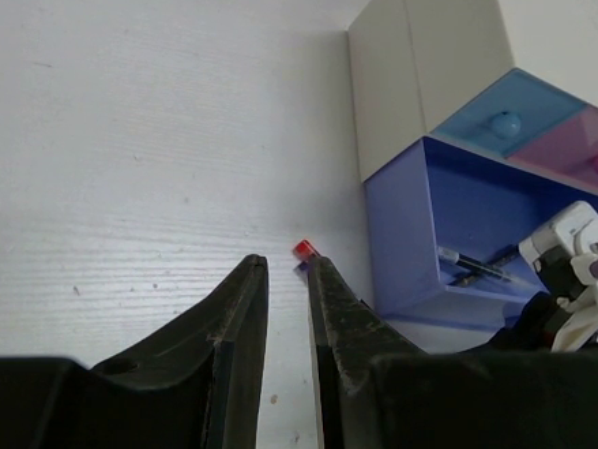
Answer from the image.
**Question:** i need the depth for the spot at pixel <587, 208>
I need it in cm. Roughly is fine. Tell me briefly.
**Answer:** The range from the camera to the spot at pixel <587, 208> is 25 centimetres.

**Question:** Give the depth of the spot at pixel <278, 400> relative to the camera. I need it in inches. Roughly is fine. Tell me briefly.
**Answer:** The depth of the spot at pixel <278, 400> is 13 inches.

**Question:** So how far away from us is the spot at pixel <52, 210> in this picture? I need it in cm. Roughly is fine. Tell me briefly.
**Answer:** Measured from the camera, the spot at pixel <52, 210> is 30 centimetres away.

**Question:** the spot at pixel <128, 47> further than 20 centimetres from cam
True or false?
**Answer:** true

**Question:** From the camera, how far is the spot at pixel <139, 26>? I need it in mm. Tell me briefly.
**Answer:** Measured from the camera, the spot at pixel <139, 26> is 383 millimetres away.

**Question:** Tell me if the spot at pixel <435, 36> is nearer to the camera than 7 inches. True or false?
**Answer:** false

